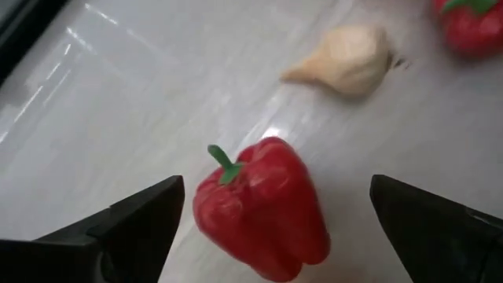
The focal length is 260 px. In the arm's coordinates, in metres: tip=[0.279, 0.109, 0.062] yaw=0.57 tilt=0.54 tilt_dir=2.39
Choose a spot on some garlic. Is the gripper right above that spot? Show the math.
Garlic: at (345, 58)
Going straight down, the gripper lands at: (278, 188)
Offset right in the picture ~ 0.040 m
Offset up in the picture ~ 0.078 m
Picture right, in the arm's axes = (cos(yaw), sin(yaw)) = (cos(0.57), sin(0.57)) = (0.842, 0.540)
Picture up, in the arm's axes = (-sin(yaw), cos(yaw)) = (-0.540, 0.842)
Move = offset right * picture right + offset up * picture up = 0.040 * (0.842, 0.540) + 0.078 * (-0.540, 0.842) = (-0.008, 0.087) m
Target = tip + move = (0.279, 0.109) + (-0.008, 0.087) = (0.271, 0.196) m
Length of the move = sqrt((-0.008)**2 + 0.087**2) = 0.087 m
Lined up (within 0.02 m)? 0.087 >= 0.02, so no
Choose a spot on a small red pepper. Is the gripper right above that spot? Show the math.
Small red pepper: at (263, 208)
Going straight down, the gripper lands at: (278, 188)
Offset right in the picture ~ -0.007 m
Offset up in the picture ~ -0.010 m
Picture right, in the arm's axes = (cos(yaw), sin(yaw)) = (cos(0.57), sin(0.57)) = (0.842, 0.540)
Picture up, in the arm's axes = (-sin(yaw), cos(yaw)) = (-0.540, 0.842)
Move = offset right * picture right + offset up * picture up = -0.007 * (0.842, 0.540) + (-0.010) * (-0.540, 0.842) = (0.000, -0.012) m
Target = tip + move = (0.279, 0.109) + (0.000, -0.012) = (0.279, 0.097) m
Length of the move = sqrt(0.000**2 + (-0.012)**2) = 0.012 m
Lined up (within 0.02 m)? 0.012 < 0.02, so yes
